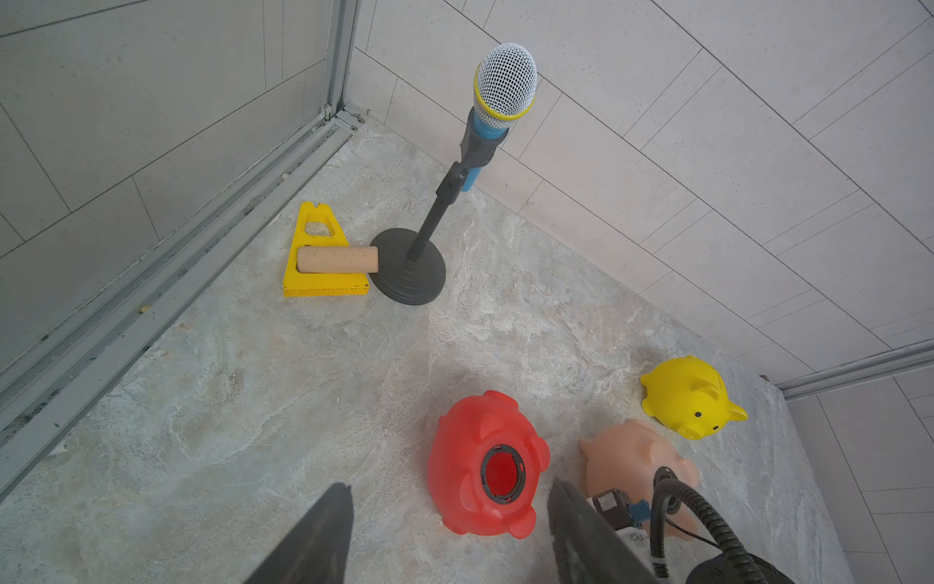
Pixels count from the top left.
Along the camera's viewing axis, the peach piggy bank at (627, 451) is 36.5cm out.
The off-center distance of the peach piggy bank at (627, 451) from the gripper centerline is 19.7cm to the right.
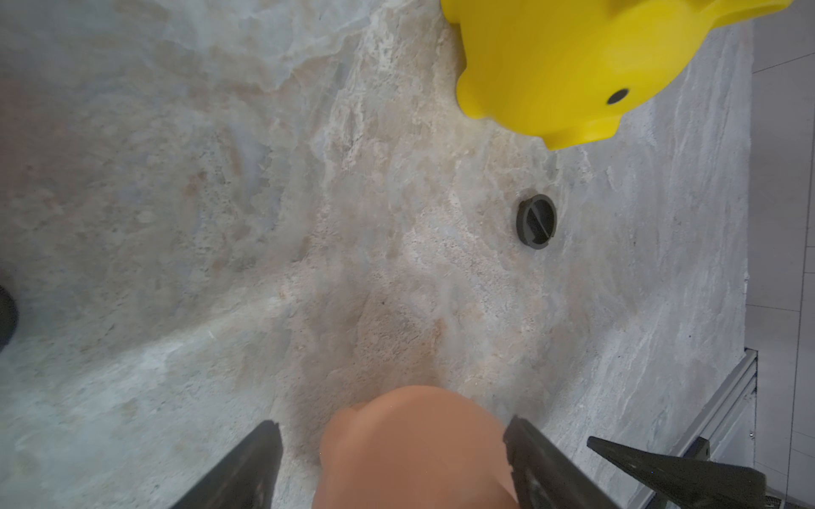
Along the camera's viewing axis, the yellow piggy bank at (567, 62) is 11.6cm out.
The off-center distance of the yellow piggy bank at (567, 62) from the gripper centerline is 7.0cm to the right.
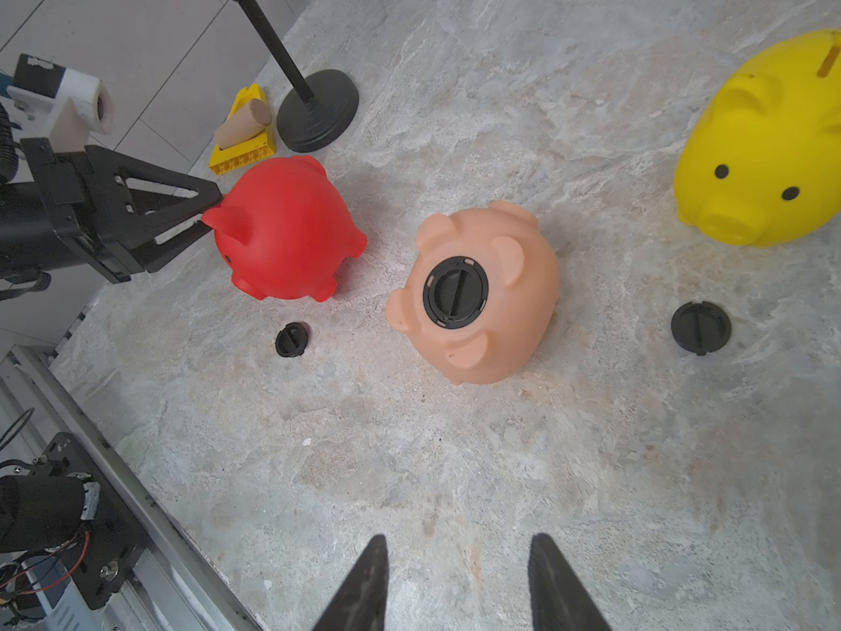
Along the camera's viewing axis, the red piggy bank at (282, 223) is 29.4cm out.
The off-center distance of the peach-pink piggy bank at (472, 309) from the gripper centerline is 0.7cm to the right.
